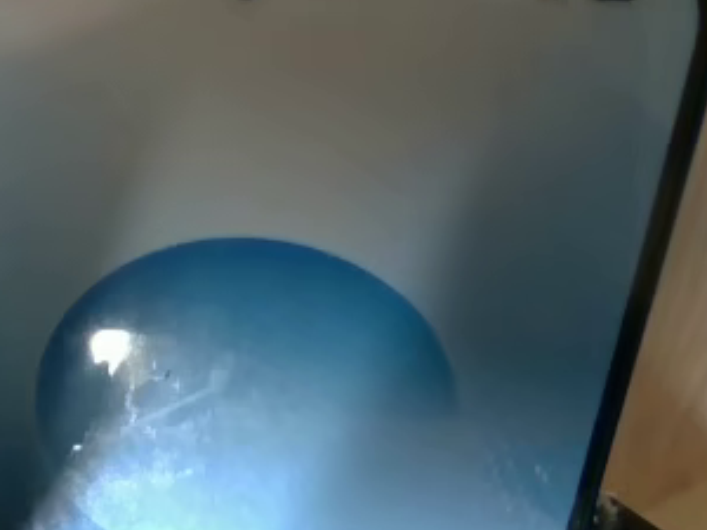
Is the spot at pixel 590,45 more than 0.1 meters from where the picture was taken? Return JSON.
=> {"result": false}
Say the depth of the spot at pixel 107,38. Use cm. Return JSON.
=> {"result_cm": 6.5}
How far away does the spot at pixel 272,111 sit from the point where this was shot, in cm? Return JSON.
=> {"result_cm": 6.9}
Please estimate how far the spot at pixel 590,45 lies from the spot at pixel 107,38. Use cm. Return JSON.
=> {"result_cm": 4.2}
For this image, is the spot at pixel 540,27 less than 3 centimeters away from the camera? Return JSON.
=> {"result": false}
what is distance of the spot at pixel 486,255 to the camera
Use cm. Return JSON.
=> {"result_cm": 7.7}
